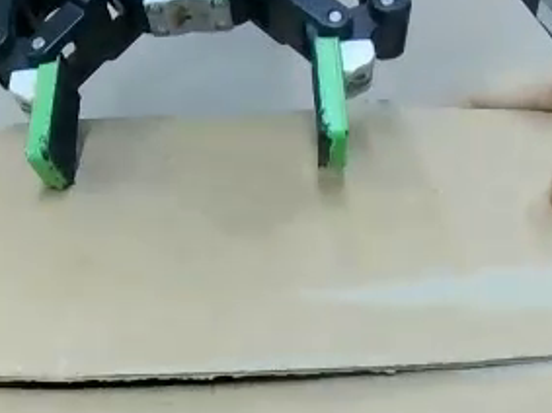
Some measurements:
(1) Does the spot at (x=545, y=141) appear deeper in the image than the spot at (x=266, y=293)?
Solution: Yes.
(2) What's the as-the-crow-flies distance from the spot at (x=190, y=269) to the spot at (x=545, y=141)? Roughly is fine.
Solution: About 146 millimetres.
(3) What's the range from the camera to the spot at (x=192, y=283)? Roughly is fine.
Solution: About 200 millimetres.
